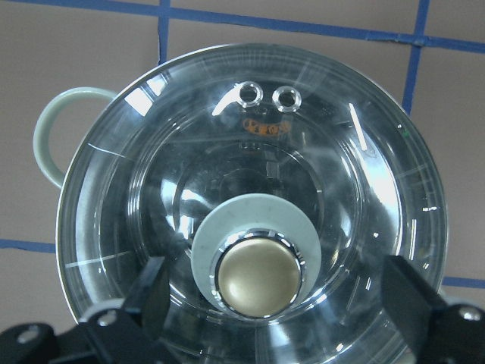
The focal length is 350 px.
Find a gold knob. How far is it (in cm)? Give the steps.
Position in the image: (258, 275)
Edge pixels: (226, 303), (290, 250)
Apparent size = sqrt((290 - 226)^2 + (303 - 250)^2) = 83 px
Physical size: about 3.6 cm
Distance = focal length * physical size / apparent size = 350 * 3.6 / 83 = 15.2 cm
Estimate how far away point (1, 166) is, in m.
0.318
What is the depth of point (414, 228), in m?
0.197
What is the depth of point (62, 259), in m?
0.187
